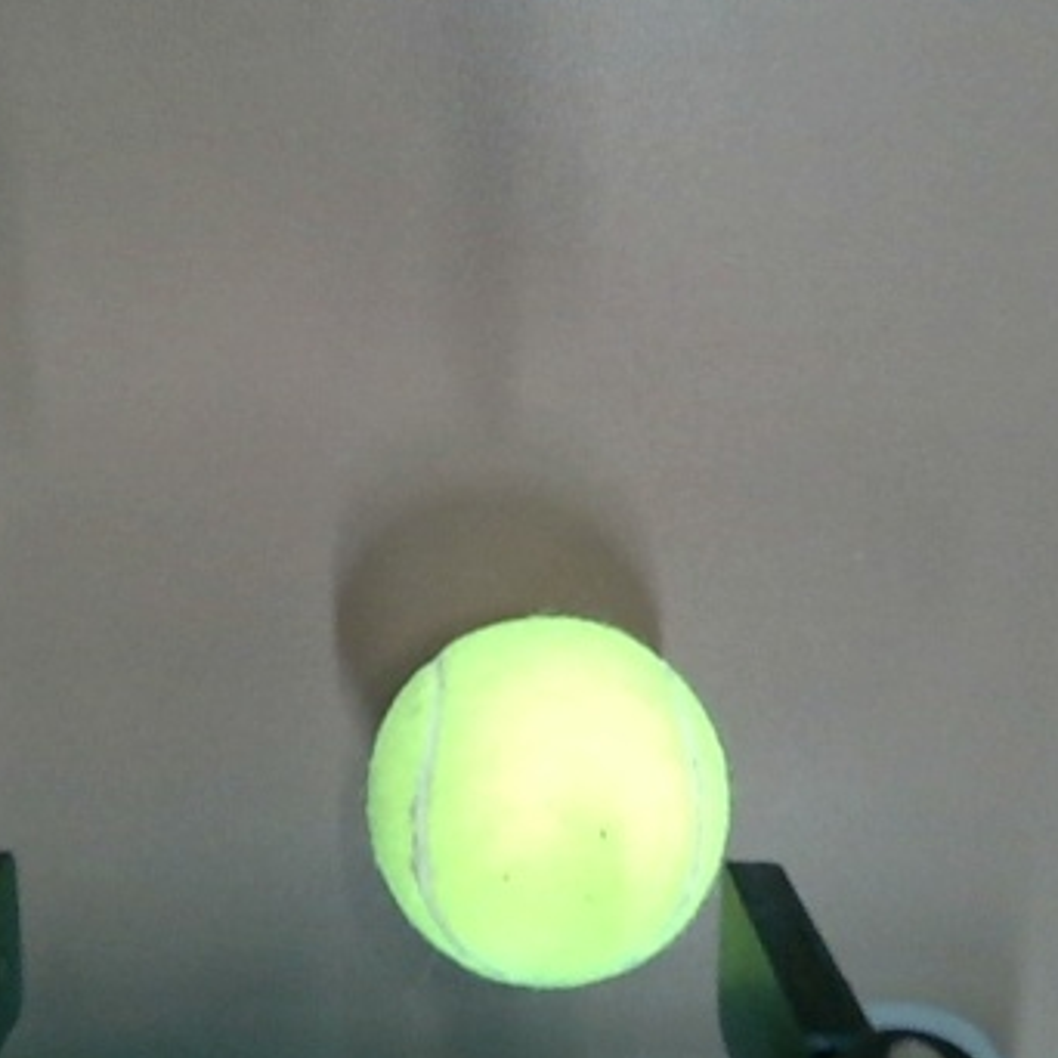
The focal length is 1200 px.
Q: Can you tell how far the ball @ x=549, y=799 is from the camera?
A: 7.4 in.
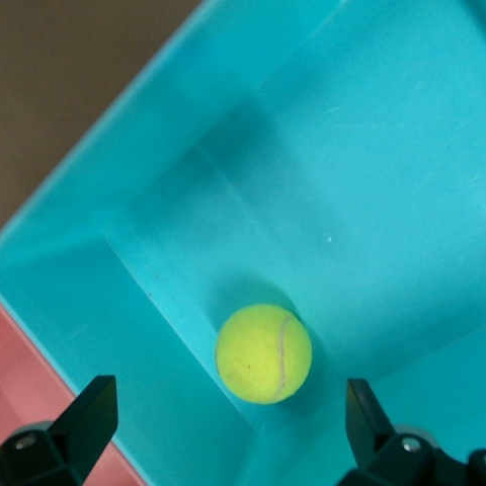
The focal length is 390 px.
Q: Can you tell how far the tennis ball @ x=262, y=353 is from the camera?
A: 9.7 in.
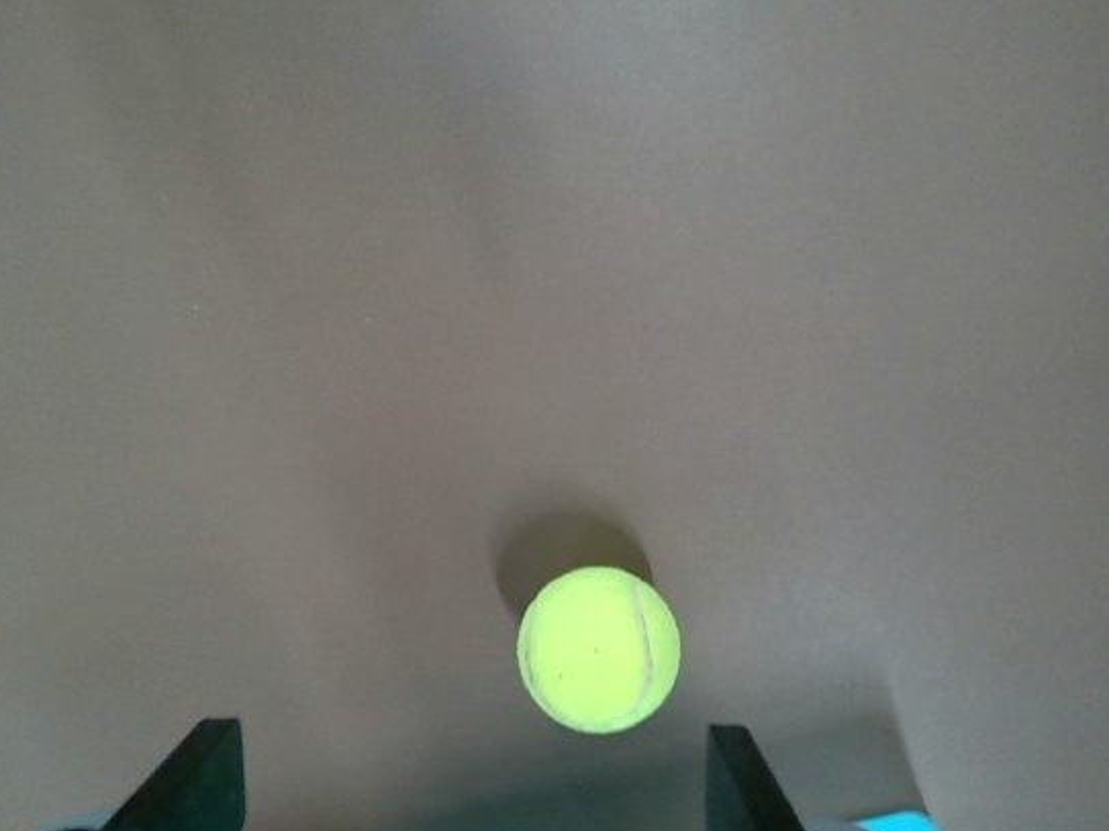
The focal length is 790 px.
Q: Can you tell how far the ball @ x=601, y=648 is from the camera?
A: 11.7 in.
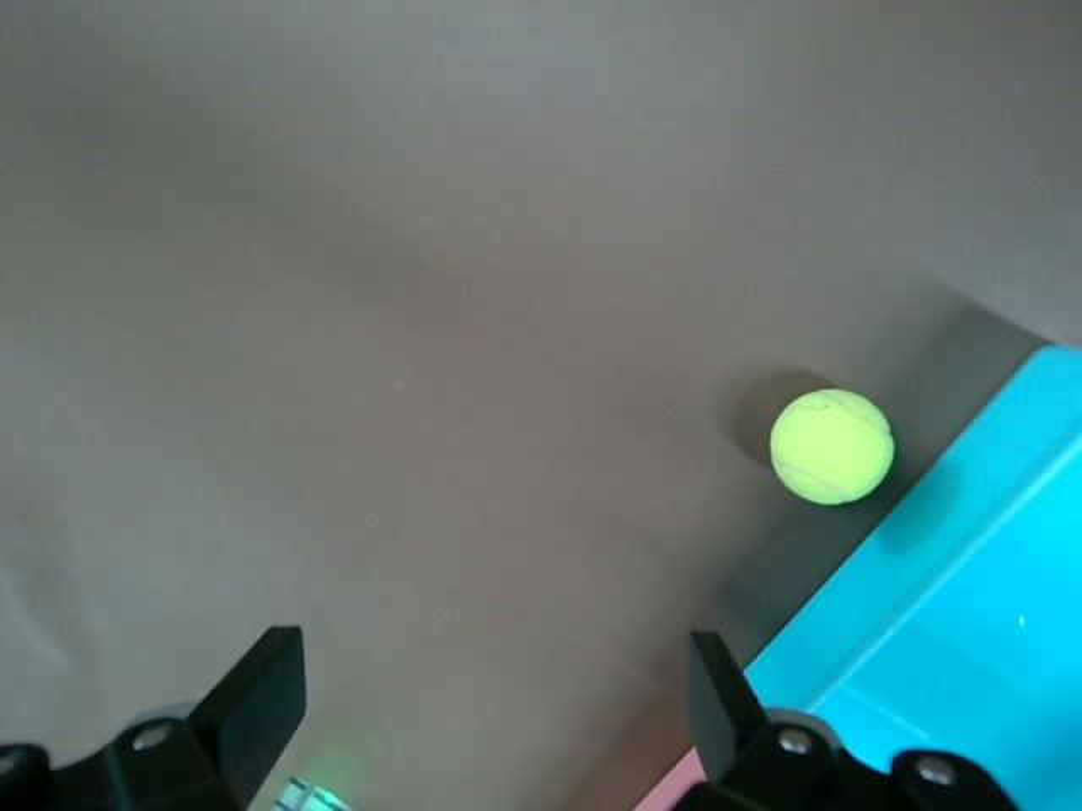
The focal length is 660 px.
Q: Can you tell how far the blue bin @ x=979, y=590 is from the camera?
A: 16.7 in.
